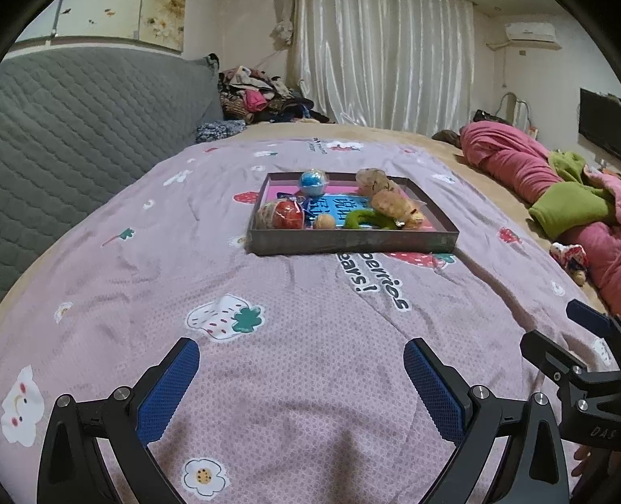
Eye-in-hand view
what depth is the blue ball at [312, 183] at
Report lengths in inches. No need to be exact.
Its depth is about 17 in.

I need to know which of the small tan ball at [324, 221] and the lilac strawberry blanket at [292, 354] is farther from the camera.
The small tan ball lies farther out.

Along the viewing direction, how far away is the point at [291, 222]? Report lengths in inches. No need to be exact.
The camera is 12 in from the point at [291, 222].

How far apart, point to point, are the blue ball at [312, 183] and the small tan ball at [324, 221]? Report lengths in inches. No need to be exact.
It comes to 5 in.

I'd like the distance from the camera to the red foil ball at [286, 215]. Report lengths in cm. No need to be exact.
Somewhere near 31 cm.

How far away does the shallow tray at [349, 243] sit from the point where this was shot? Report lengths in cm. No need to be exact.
It's roughly 32 cm from the lens.

